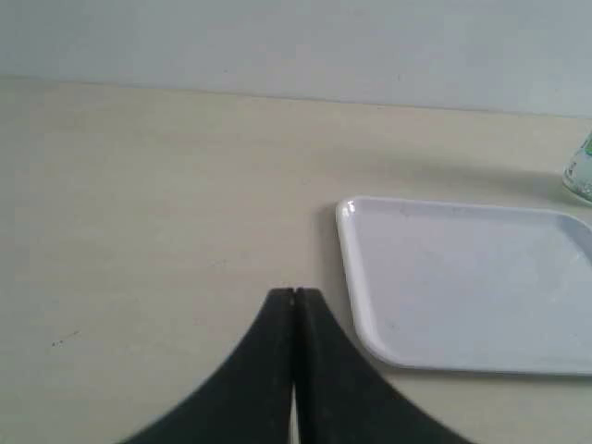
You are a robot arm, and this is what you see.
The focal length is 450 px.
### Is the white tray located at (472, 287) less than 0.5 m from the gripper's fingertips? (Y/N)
Y

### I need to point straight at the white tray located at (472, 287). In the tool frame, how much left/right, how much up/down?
right by 0.152 m, down by 0.137 m

